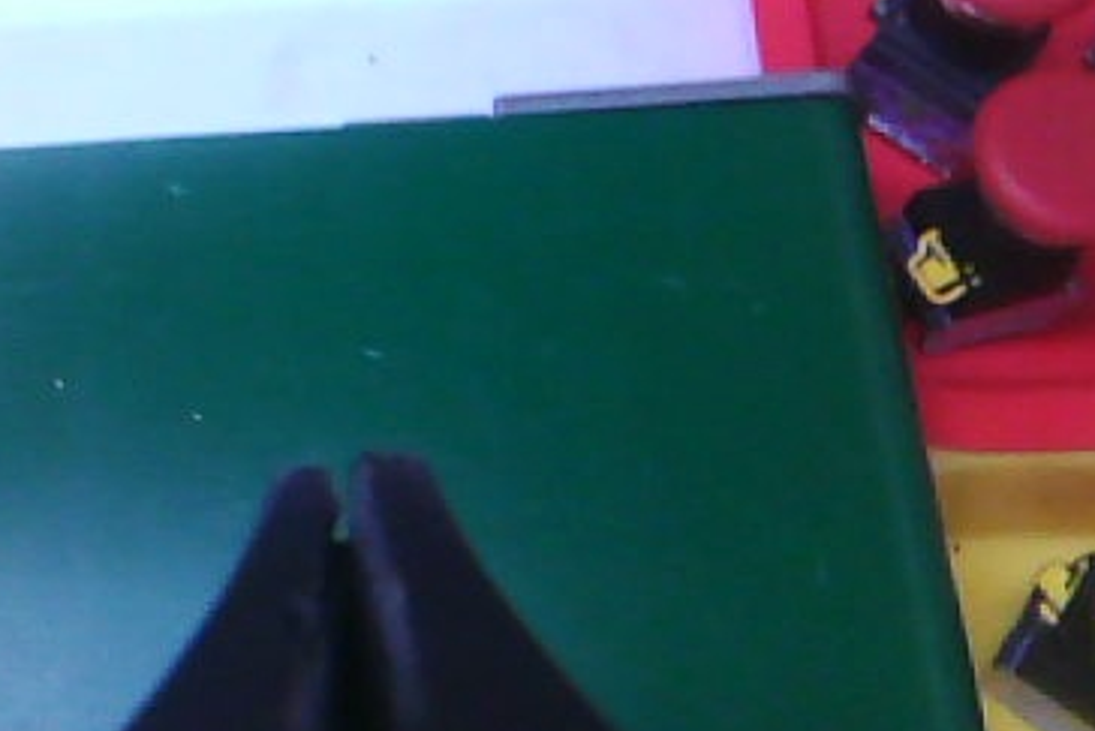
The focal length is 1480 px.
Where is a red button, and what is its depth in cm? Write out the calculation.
Position in the image: (1075, 163)
Edge pixels: (1072, 70), (1072, 245)
Size in the image = 245 - 70 = 175 px
Actual size ≈ 3.6 cm
Depth = focal length × actual size / size in the image = 1480 × 3.6 / 175 = 30.4 cm
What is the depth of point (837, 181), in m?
0.303
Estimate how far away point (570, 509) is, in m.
0.280
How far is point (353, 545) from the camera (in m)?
0.097
